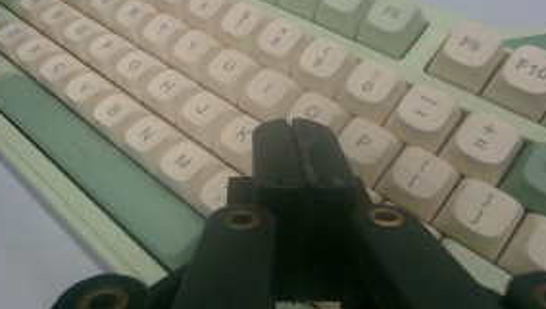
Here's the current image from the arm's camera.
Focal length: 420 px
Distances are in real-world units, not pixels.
[request] Now find how far pixel column 329, row 160 is from pixel column 185, row 240. Write numbers in words.
[reply] Two inches.
[request] Now find how far pixel column 158, row 135 is from pixel column 133, row 10. Write numbers in words.
[reply] Three inches.
[request] distance from camera to pixel column 293, row 212? Write numbers in words.
[reply] Three inches.
[request] Distance from camera: which is greater, pixel column 158, row 135 or pixel column 133, row 10?
[reply] Pixel column 133, row 10.
[request] How far back from the lens is pixel column 372, row 221? Write numbers in words.
[reply] Three inches.
[request] Please determine whether pixel column 329, row 160 is closer to the camera than pixel column 185, row 240. Return a boolean.
[reply] True
[request] Depth estimate for pixel column 331, row 296, please. Write numbers in words.
[reply] Three inches.
